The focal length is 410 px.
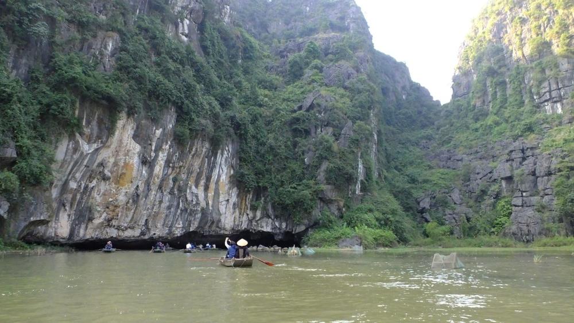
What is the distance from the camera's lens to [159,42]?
1219 inches

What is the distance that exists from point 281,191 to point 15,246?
69.0ft

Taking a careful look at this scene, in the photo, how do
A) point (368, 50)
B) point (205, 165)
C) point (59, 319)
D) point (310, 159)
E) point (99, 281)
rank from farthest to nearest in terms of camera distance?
1. point (368, 50)
2. point (310, 159)
3. point (205, 165)
4. point (99, 281)
5. point (59, 319)

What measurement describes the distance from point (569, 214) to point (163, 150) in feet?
115

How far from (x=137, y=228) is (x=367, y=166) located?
24838 mm

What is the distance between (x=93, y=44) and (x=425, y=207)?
123ft

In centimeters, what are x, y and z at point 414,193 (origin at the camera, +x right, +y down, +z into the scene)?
(1526, 386, 4916)

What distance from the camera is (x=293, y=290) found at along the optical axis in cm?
977

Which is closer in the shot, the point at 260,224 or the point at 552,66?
the point at 260,224

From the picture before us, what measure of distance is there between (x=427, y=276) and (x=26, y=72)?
74.5 feet

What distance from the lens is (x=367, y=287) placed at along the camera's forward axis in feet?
34.3

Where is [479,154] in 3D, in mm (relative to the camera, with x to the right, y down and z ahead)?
(24266, -868, 51594)

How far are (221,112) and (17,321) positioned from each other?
94.5 feet

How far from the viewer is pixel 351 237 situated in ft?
114

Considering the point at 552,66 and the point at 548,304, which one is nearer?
the point at 548,304

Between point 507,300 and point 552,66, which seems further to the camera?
point 552,66

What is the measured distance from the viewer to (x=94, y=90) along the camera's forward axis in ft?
78.2

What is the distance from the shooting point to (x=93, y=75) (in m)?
24.2

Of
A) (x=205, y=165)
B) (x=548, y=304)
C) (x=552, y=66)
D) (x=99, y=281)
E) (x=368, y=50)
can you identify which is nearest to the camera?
(x=548, y=304)

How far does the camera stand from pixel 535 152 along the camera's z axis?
143 feet

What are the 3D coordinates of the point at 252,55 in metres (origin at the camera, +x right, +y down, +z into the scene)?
(-4.28, -13.09, 50.47)

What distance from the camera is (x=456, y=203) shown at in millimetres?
47094

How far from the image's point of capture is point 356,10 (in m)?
71.2
